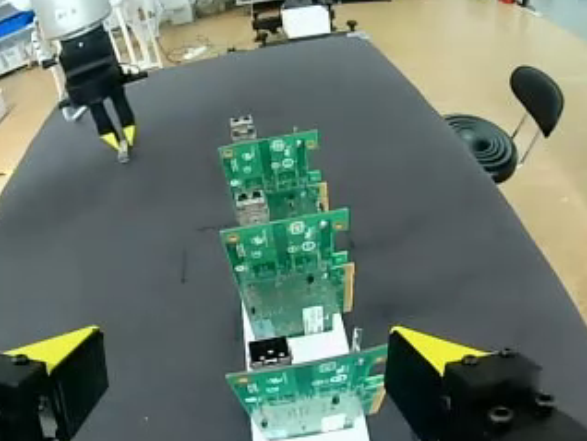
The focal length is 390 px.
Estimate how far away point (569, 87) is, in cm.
180.3
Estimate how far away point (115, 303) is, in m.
0.350
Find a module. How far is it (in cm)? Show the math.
Location: (294, 279)
Opposite edges: (239, 287), (353, 266)
Span in the image = sqrt((353 - 239)**2 + (287 - 266)**2) = 116 px
True span ~ 6.8 cm
Distance from the camera = focal length * true span / span in the image = 390 * 6.8 / 116 = 22.9 cm
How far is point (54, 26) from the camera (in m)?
0.382
